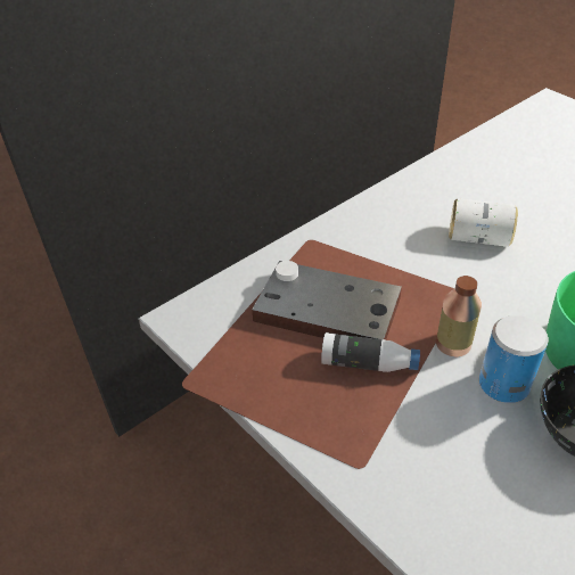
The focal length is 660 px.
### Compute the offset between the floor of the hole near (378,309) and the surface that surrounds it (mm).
23 mm.

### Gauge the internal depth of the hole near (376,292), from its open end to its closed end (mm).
4 mm.

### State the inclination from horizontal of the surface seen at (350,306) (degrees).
0°.

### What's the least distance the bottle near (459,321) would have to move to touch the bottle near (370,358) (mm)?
44 mm.

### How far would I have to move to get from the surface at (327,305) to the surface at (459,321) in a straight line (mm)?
211 mm.

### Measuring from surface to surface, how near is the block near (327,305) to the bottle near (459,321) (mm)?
74 mm.

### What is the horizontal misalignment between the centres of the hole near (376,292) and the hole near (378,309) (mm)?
39 mm.

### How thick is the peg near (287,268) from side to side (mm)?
37 mm.

